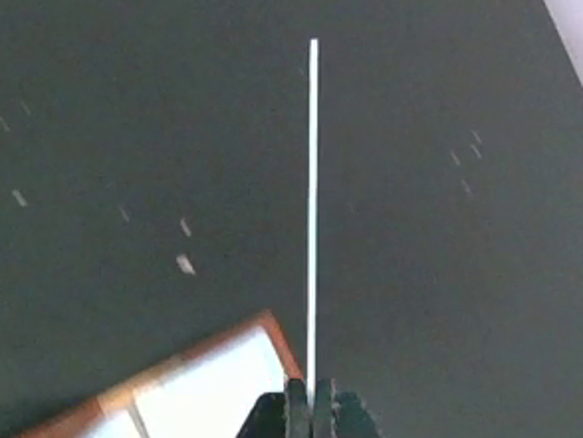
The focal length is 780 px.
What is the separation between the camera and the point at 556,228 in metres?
0.589

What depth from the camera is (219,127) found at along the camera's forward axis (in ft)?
1.292

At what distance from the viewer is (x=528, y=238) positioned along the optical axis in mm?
558

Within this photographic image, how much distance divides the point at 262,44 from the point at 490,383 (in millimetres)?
242

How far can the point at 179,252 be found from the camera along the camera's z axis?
35.4 cm

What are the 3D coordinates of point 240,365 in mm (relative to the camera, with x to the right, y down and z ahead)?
(-22, 64, 346)

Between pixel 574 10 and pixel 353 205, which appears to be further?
pixel 574 10

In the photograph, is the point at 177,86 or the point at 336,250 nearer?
the point at 177,86

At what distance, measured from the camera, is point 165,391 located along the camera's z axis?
320 mm

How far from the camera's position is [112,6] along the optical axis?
0.373m

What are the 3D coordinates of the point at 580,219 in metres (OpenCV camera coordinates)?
(0.232, 0.000, 0.620)

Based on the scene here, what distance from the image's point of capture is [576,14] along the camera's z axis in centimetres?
77.7

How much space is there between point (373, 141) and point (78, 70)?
0.194 m

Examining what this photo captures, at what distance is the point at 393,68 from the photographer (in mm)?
517

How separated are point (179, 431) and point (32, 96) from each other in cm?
15.2

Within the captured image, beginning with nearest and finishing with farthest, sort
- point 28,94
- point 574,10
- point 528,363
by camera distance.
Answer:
point 28,94 → point 528,363 → point 574,10

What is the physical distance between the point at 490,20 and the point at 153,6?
345mm

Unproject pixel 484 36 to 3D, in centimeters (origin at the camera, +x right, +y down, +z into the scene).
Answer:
(15.7, -14.8, 62.1)

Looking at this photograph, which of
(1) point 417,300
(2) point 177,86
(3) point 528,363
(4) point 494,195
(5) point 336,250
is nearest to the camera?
(2) point 177,86

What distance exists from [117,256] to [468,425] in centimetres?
23.1

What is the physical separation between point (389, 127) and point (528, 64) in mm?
230

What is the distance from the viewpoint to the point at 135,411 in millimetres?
309
